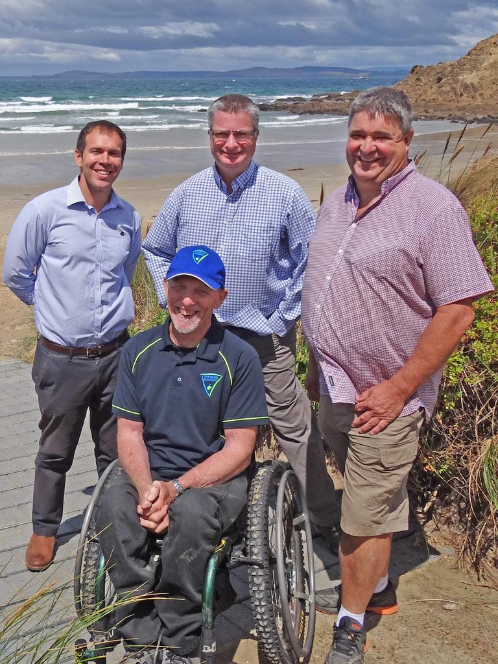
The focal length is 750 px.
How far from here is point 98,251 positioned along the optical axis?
11.5 ft

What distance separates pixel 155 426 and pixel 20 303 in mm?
5591

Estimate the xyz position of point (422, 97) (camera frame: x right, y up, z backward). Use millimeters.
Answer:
(11621, 15704, -50188)

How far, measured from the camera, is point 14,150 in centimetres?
2411

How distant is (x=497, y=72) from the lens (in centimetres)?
5091

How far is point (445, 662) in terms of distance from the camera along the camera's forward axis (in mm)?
2916

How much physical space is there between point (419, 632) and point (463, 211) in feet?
5.69

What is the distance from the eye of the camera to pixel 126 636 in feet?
8.32

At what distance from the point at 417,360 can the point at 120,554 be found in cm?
124

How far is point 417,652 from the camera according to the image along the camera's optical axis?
2.98 m

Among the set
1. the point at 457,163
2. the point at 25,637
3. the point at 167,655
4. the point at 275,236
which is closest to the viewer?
the point at 167,655

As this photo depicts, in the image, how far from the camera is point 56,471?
3.67m

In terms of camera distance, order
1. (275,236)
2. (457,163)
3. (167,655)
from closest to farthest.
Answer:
(167,655)
(275,236)
(457,163)

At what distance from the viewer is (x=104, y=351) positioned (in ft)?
11.7

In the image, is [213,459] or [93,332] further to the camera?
[93,332]

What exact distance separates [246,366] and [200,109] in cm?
4524

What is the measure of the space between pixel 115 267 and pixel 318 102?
178 feet

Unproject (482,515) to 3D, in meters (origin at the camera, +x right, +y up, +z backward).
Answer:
(1.11, -0.87, -3.57)

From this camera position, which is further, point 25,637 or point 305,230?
point 305,230

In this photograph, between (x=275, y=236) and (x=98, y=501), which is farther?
(x=275, y=236)

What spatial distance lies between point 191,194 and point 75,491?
191 cm

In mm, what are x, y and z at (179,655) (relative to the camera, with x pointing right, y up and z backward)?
(-228, -1069, -2477)

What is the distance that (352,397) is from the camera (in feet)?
9.47
